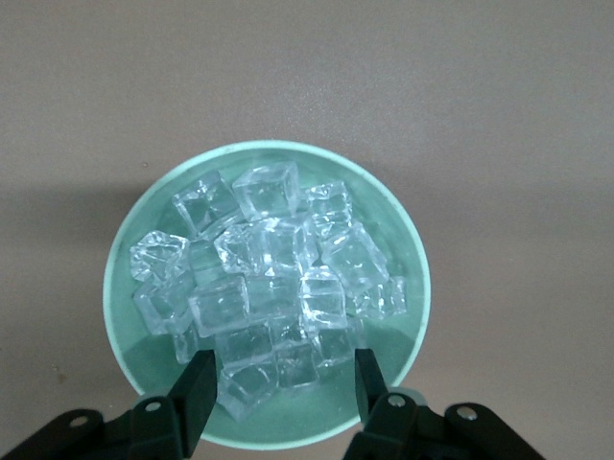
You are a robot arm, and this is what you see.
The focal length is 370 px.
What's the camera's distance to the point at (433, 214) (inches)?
8.2 in
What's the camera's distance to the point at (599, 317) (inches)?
9.0 in
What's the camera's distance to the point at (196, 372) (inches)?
5.4 in
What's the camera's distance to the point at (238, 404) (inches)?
6.6 in
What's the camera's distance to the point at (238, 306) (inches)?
6.4 in
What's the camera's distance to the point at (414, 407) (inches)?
4.4 in
